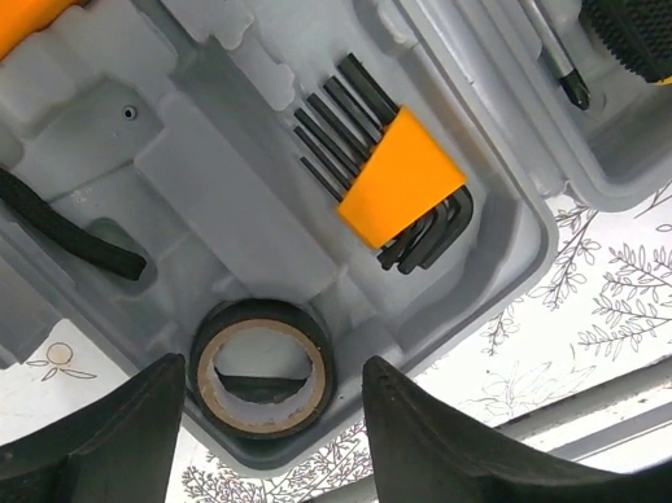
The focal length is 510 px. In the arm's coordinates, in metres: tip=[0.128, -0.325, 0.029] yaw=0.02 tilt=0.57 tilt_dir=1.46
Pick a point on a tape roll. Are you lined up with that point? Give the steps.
Tape roll: pixel (252, 407)
Spot straight below the gripper: (268, 355)
Gap right in the image ≈ -0.005 m
Gap up in the image ≈ -0.017 m
Image right, in the arm's axes = (cos(yaw), sin(yaw)) = (cos(0.02), sin(0.02)) = (1.000, 0.020)
Image up, in the arm's axes = (-sin(yaw), cos(yaw)) = (-0.020, 1.000)
Move = gap right × image right + gap up × image up = -0.005 × (1.000, 0.020) + (-0.017) × (-0.020, 1.000) = (-0.005, -0.017) m
New position = tip + move = (0.128, -0.325) + (-0.005, -0.017) = (0.123, -0.342) m
Distance to move = √((-0.005)² + (-0.017)²) = 0.018 m
Lined up (within 0.02 m)? 0.018 < 0.02, so yes
